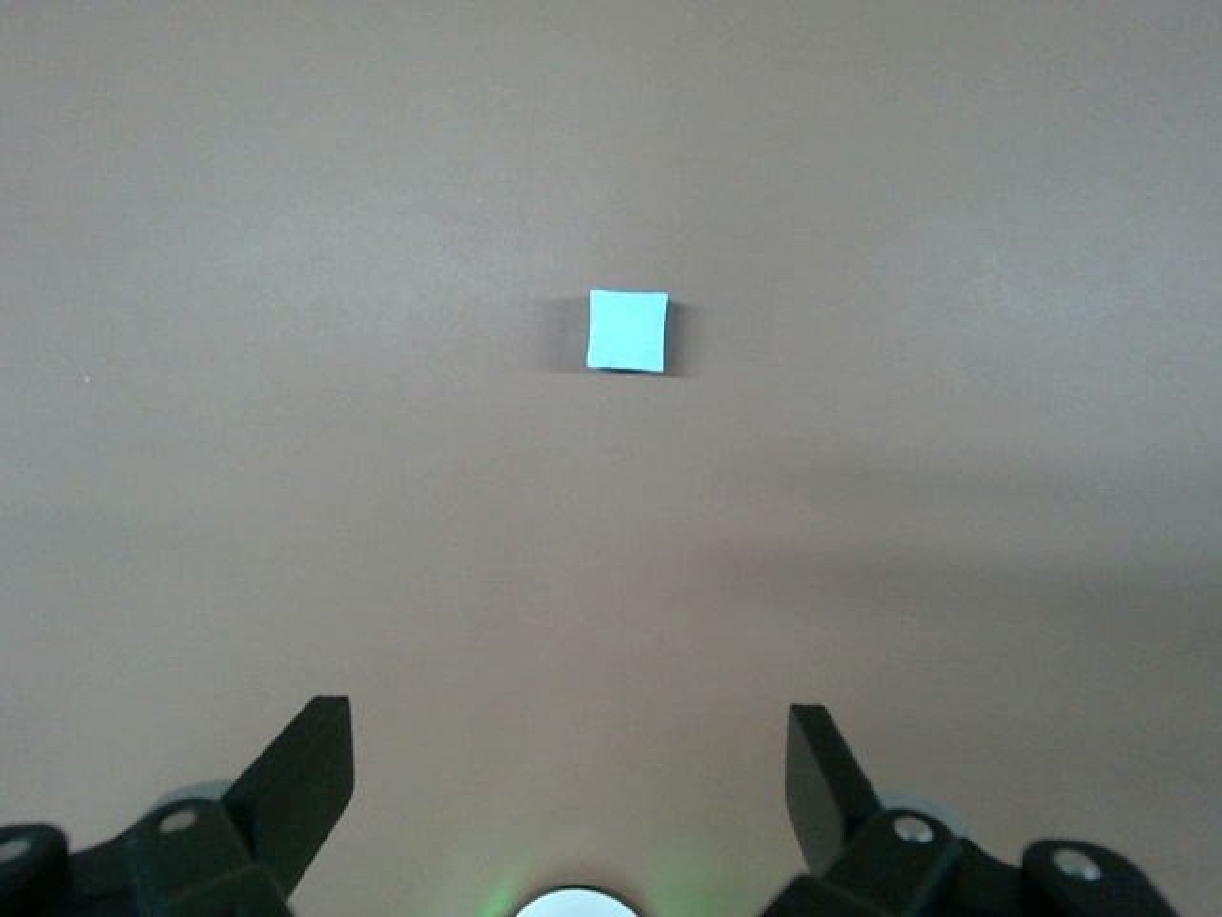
the small sky-blue foam-looking cube at pixel (625,319) real width (mm):
58
camera range to the small sky-blue foam-looking cube at pixel (625,319) (mm):
573
